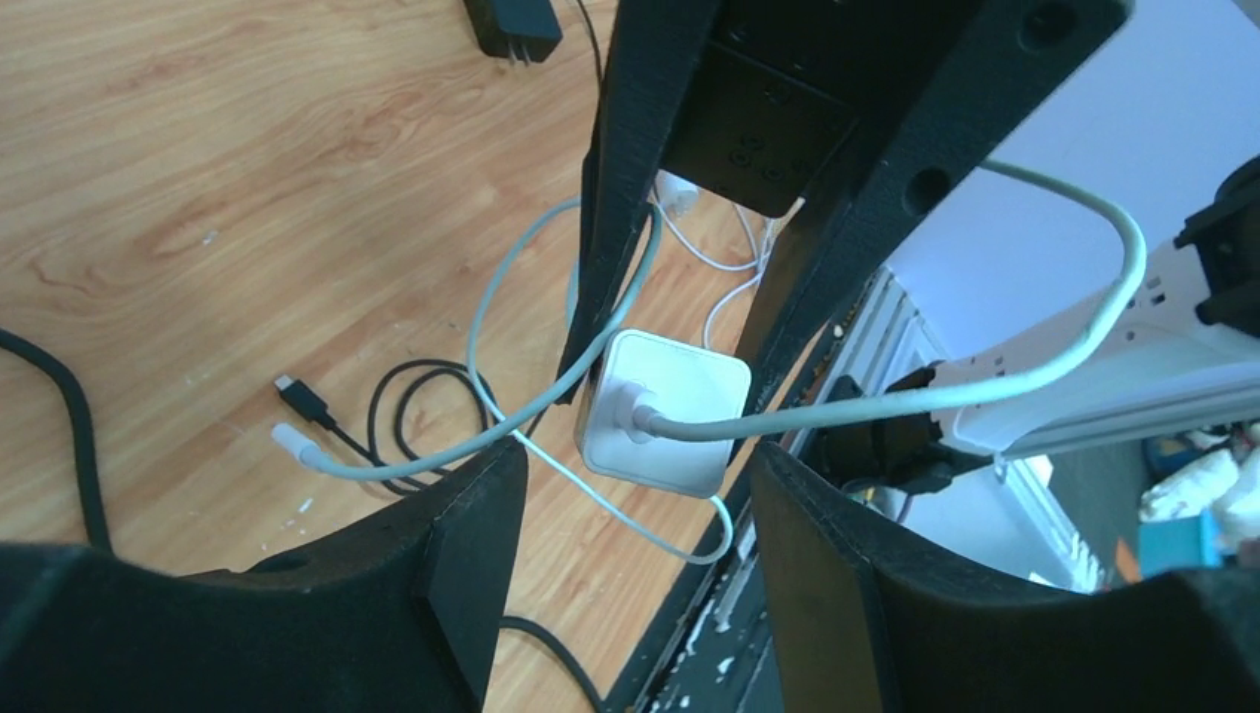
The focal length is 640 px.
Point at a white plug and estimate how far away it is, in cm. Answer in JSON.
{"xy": [667, 378], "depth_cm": 13.7}
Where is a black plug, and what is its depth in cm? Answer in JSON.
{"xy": [531, 33], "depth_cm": 49.3}
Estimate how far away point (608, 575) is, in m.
0.429
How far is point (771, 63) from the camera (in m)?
0.144
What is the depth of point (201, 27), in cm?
36.8
